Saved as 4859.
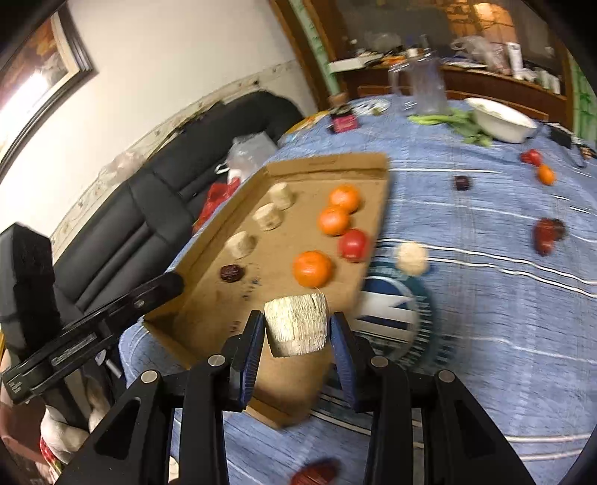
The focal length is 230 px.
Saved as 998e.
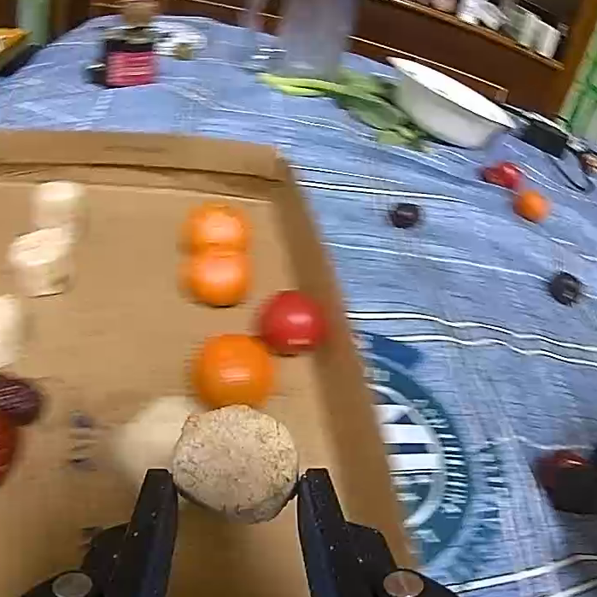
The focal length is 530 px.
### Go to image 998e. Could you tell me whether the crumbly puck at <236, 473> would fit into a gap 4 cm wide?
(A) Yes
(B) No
A

